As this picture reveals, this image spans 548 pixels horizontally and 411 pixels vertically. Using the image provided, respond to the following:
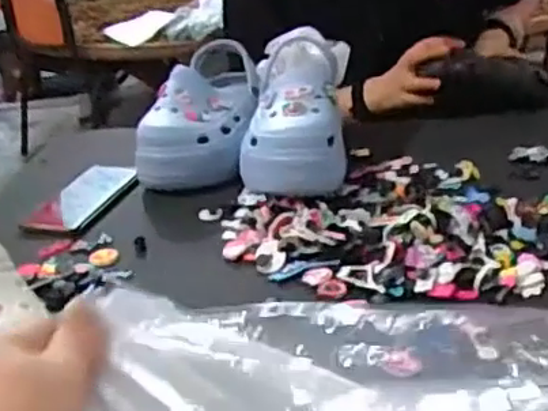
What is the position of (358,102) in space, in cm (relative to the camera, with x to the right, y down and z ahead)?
(12.2, -14.8, 113.2)

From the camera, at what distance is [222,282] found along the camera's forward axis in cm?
71.3

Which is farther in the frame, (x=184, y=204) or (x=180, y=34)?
(x=180, y=34)

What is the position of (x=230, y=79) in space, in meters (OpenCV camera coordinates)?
(-0.056, -0.162, 1.008)

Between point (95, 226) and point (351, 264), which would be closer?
point (351, 264)

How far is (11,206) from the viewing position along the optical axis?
111.5cm

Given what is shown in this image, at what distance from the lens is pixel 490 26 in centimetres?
119.6

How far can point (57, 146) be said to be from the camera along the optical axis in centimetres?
118.7

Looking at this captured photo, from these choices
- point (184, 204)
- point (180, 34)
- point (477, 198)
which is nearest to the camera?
point (477, 198)

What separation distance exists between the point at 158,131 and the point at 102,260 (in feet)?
0.60

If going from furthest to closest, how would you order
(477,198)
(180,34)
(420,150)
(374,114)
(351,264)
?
(180,34), (374,114), (420,150), (477,198), (351,264)

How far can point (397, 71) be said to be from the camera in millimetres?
1045

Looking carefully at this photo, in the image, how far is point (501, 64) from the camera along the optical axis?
0.98 meters

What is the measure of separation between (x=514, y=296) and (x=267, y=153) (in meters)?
0.29

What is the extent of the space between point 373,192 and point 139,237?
0.804 feet

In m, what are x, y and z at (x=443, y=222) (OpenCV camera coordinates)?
(0.155, 0.016, 0.719)

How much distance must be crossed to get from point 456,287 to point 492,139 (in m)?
0.35

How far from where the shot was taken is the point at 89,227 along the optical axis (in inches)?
32.35

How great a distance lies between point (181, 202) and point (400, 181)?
23.6cm

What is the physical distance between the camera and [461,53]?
98.0 centimetres

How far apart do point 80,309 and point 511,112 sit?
2.388 ft

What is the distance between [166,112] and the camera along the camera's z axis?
886mm

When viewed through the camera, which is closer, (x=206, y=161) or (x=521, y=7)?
(x=206, y=161)
